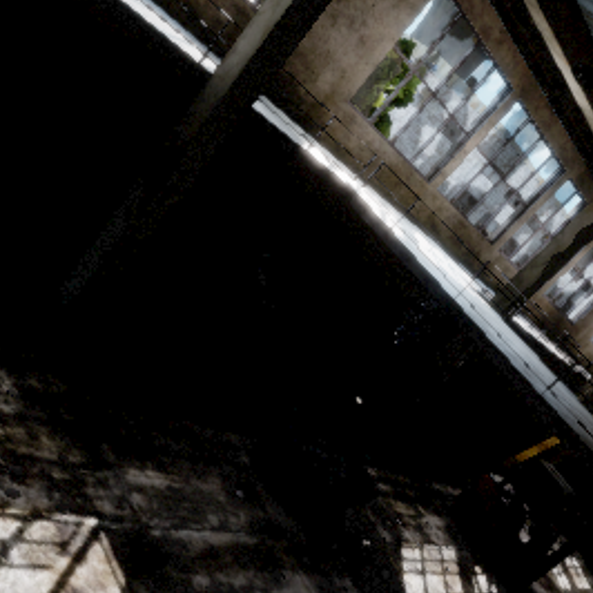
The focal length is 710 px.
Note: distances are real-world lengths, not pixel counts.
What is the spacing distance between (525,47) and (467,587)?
11495mm

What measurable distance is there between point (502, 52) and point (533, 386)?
9.09m

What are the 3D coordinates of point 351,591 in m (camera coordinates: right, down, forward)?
(0.86, 4.64, 10.46)

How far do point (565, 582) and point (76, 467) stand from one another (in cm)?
1640

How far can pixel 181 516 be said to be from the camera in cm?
896

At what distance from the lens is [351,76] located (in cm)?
1516

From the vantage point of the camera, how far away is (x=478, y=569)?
15.2 meters

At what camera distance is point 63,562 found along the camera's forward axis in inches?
269

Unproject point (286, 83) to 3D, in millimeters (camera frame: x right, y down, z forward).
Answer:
(-224, -3712, 14488)

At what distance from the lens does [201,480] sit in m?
10.0

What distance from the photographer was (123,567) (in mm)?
7390

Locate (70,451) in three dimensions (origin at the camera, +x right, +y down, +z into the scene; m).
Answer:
(-2.78, 1.93, 8.44)

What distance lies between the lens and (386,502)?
1451 cm

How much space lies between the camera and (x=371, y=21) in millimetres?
14621

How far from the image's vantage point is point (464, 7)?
1555 centimetres
